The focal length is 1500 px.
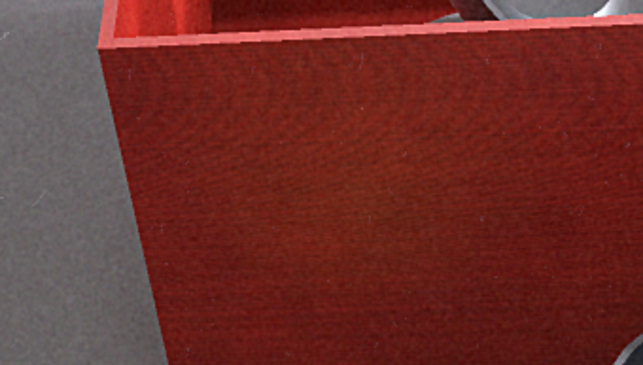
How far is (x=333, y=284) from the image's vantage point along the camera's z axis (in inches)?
26.52

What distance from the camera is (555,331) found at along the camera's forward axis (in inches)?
27.48

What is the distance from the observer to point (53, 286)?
2.564 feet

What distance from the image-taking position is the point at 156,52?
1.883 feet
